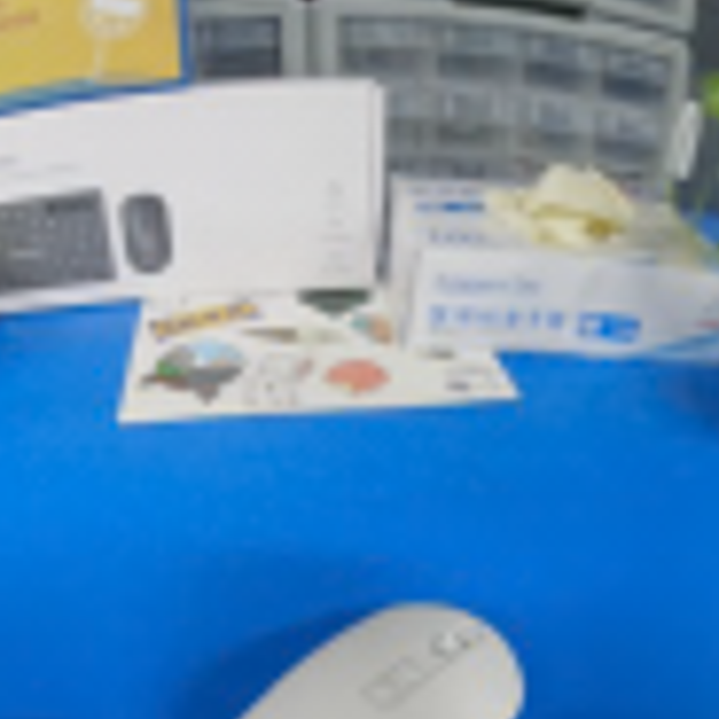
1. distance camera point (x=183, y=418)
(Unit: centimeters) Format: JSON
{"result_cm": 33.5}
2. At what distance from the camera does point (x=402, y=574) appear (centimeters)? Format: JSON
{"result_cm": 25.8}
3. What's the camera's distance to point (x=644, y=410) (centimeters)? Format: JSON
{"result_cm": 35.9}
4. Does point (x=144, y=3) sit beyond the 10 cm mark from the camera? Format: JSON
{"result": true}
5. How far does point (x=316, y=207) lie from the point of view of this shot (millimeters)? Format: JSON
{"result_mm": 416}
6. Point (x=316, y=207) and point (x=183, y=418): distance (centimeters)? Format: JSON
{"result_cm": 16.0}
